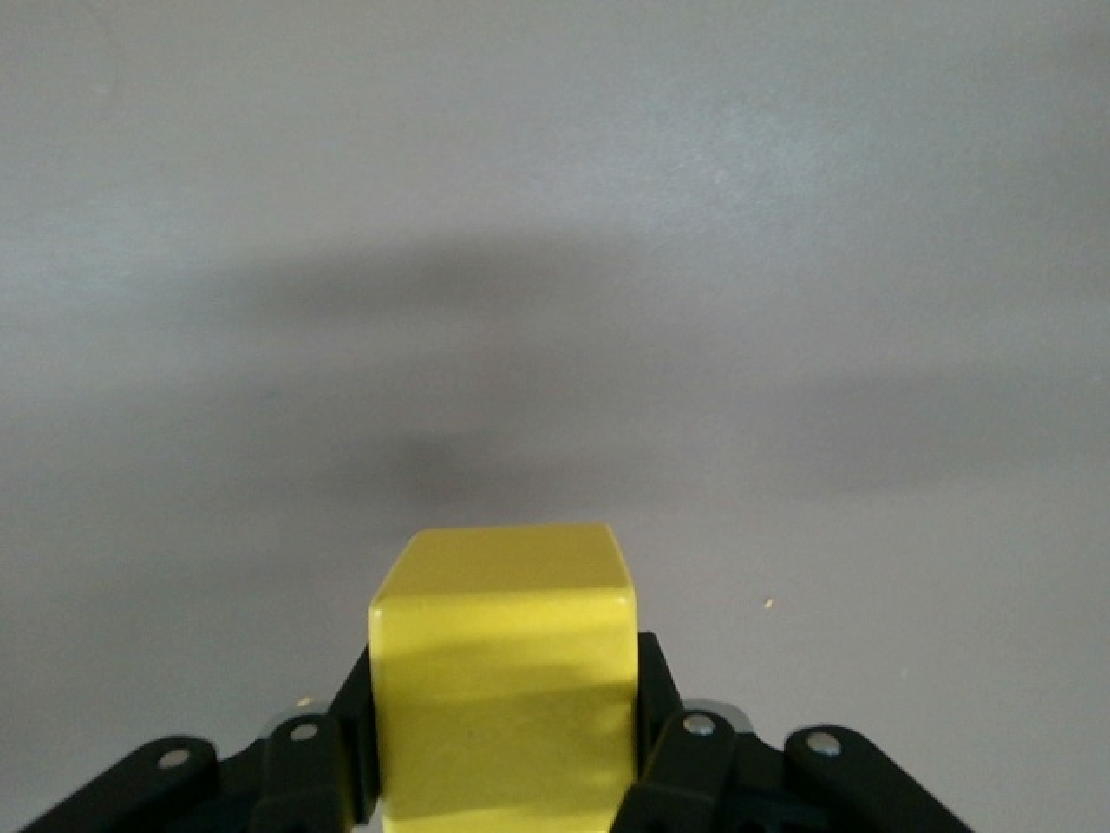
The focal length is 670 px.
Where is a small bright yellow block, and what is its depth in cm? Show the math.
Location: (503, 629)
Edges: (373, 685), (638, 676)
Apparent size = √((638 − 373)² + (685 − 676)²) = 265 px
Physical size ≈ 5.0 cm
Distance = focal length × physical size ÷ apparent size = 670 × 5.0 ÷ 265 = 12.6 cm
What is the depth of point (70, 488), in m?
0.326
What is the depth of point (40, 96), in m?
0.279
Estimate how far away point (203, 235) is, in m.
0.292
